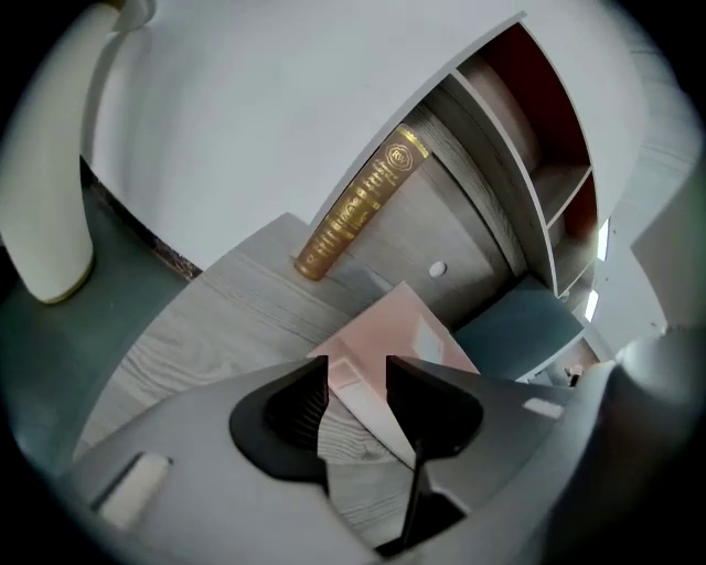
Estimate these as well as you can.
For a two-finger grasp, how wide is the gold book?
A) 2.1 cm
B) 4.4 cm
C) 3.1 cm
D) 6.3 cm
B)
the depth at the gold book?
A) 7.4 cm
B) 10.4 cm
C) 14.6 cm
C)
